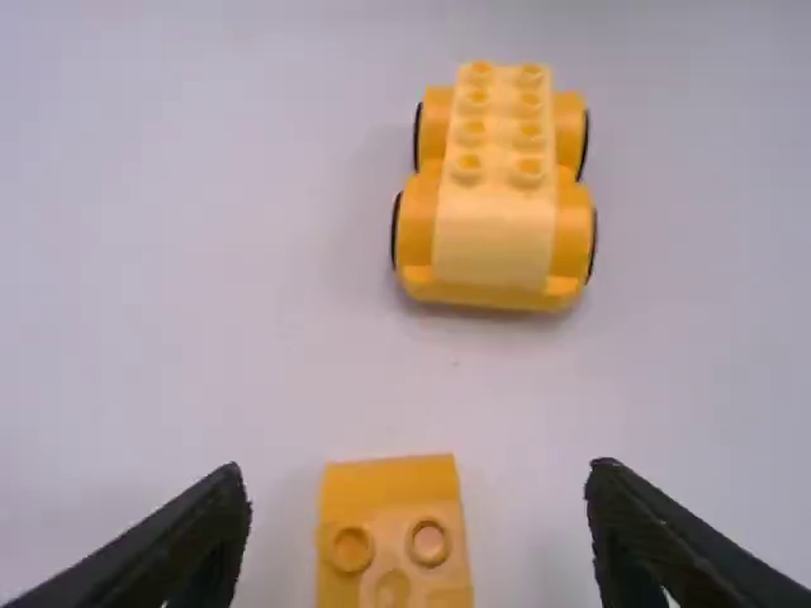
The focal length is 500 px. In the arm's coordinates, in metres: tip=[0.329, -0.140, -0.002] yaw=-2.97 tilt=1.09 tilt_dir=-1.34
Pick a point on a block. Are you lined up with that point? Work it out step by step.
Block: pixel (394, 546)
Where the gripper would land if it went straight down: (427, 509)
Gap right in the image: about -0.006 m
Gap up in the image: about -0.007 m
Image right, in the arm's axes = (cos(yaw), sin(yaw)) = (cos(-2.97), sin(-2.97)) = (-0.985, -0.171)
Image up, in the arm's axes = (-sin(yaw), cos(yaw)) = (0.171, -0.985)
Move = gap right * image right + gap up * image up = -0.006 * (-0.985, -0.171) + (-0.007) * (0.171, -0.985) = (0.005, 0.008) m
New position = tip + move = (0.329, -0.140) + (0.005, 0.008) = (0.334, -0.132) m
Length of the move = sqrt(0.005^2 + 0.008^2) = 0.009 m
Lined up (within 0.02 m)? 0.009 < 0.02, so yes
